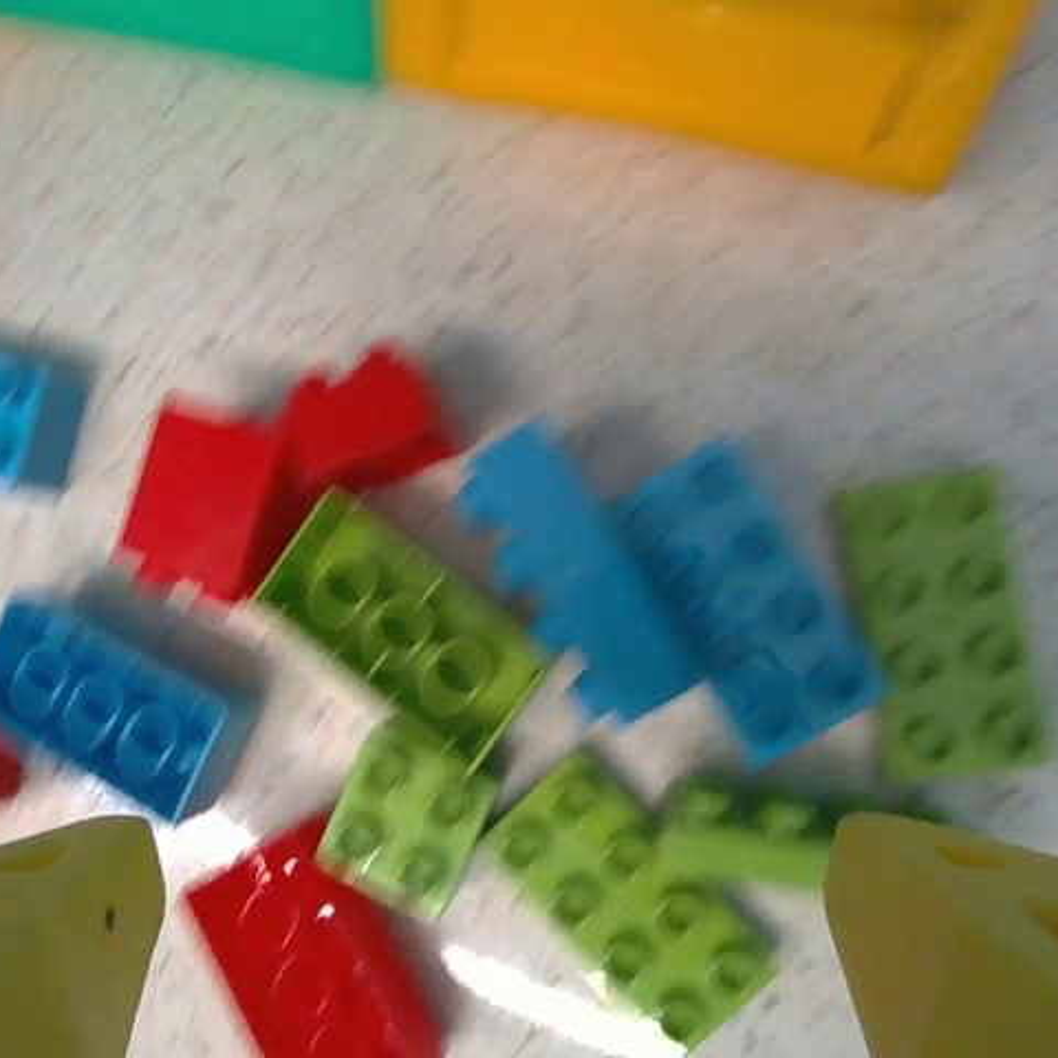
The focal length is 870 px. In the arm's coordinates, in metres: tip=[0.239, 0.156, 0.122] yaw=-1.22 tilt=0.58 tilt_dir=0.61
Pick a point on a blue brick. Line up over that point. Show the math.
Blue brick: at (792, 666)
Where the gripper would land: (571, 730)
Gap right in the image: about 0.047 m
Gap up in the image: about 0.016 m
Image right, in the arm's axes = (cos(yaw), sin(yaw)) = (cos(-1.22), sin(-1.22)) = (0.344, -0.939)
Image up, in the arm's axes = (-sin(yaw), cos(yaw)) = (0.939, 0.344)
Move = gap right * image right + gap up * image up = 0.047 * (0.344, -0.939) + 0.016 * (0.939, 0.344) = (0.031, -0.039) m
Goal = tip + move = (0.239, 0.156) + (0.031, -0.039) = (0.270, 0.117) m
Distance to move = sqrt(0.031^2 + (-0.039)^2) = 0.050 m
Lined up to begin with (within 0.02 m)? 0.050 >= 0.02, so no
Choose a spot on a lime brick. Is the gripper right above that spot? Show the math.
Lime brick: at (924, 538)
Where the gripper would land: (571, 730)
Gap right in the image: about 0.077 m
Gap up in the image: about 0.042 m
Image right, in the arm's axes = (cos(yaw), sin(yaw)) = (cos(-1.22), sin(-1.22)) = (0.344, -0.939)
Image up, in the arm's axes = (-sin(yaw), cos(yaw)) = (0.939, 0.344)
Move = gap right * image right + gap up * image up = 0.077 * (0.344, -0.939) + 0.042 * (0.939, 0.344) = (0.066, -0.058) m
Goal = tip + move = (0.239, 0.156) + (0.066, -0.058) = (0.305, 0.098) m
Distance to move = sqrt(0.066^2 + (-0.058)^2) = 0.088 m
Lined up (within 0.02 m)? 0.088 >= 0.02, so no
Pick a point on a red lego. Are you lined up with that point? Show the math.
Red lego: at (322, 981)
Where the gripper would land: (571, 730)
Gap right in the image: about -0.054 m
Gap up in the image: about -0.054 m
Image right, in the arm's axes = (cos(yaw), sin(yaw)) = (cos(-1.22), sin(-1.22)) = (0.344, -0.939)
Image up, in the arm's axes = (-sin(yaw), cos(yaw)) = (0.939, 0.344)
Move = gap right * image right + gap up * image up = -0.054 * (0.344, -0.939) + (-0.054) * (0.939, 0.344) = (-0.069, 0.032) m
Goal = tip + move = (0.239, 0.156) + (-0.069, 0.032) = (0.170, 0.188) m
Distance to move = sqrt((-0.069)^2 + 0.032^2) = 0.076 m
Lined up (within 0.02 m)? 0.076 >= 0.02, so no
